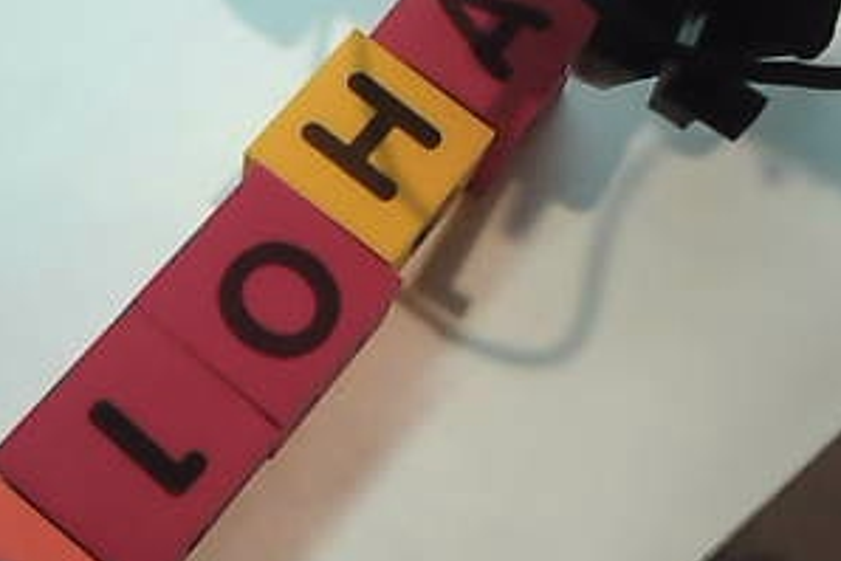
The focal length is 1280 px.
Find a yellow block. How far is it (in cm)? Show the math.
Position in the image: (371, 142)
Opposite edges: (299, 90), (448, 202)
Size in the image = sqrt((448 - 299)**2 + (202 - 90)**2) = 186 px
Real size ~ 5.2 cm
Depth = focal length * real size / size in the image = 1280 * 5.2 / 186 = 35.8 cm
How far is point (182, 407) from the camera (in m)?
0.318
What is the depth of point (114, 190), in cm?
39.2
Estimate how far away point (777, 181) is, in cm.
42.1
